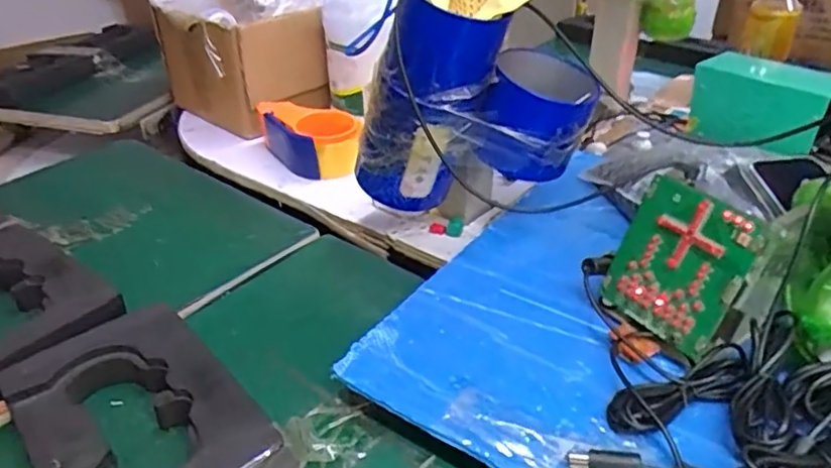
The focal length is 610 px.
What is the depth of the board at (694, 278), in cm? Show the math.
Edges: (714, 197), (648, 331)
True size ≈ 10.5 cm
Size in pixels = √((714 − 648)² + (331 − 197)²) = 149 px
Depth = focal length × true size / size in pixels = 610 × 10.5 / 149 = 43.0 cm
